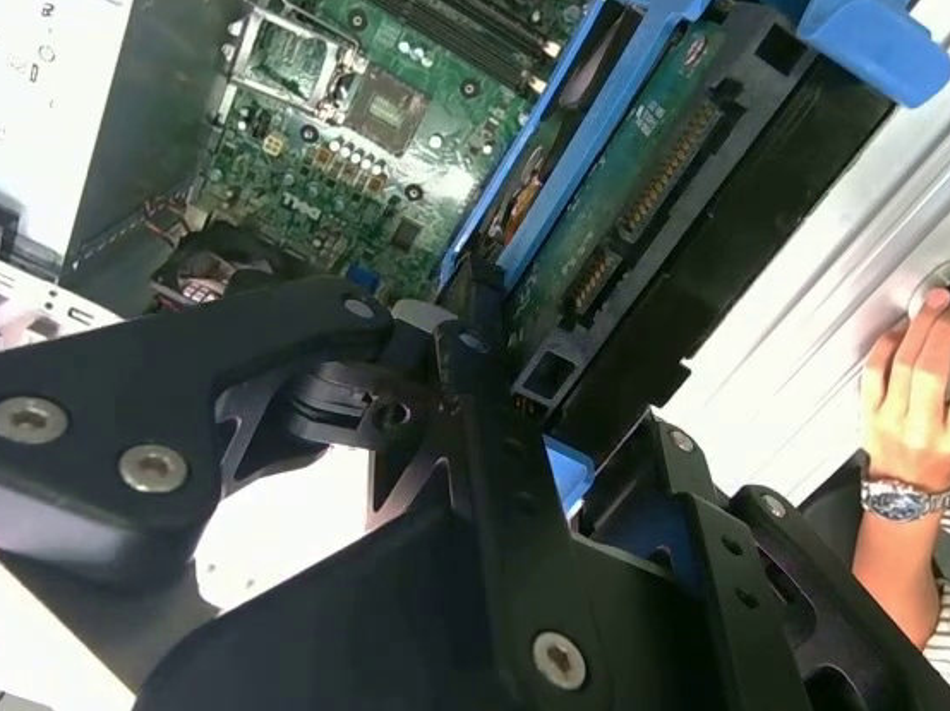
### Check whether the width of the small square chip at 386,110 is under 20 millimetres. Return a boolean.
False

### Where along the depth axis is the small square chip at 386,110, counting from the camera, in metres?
0.419 metres.

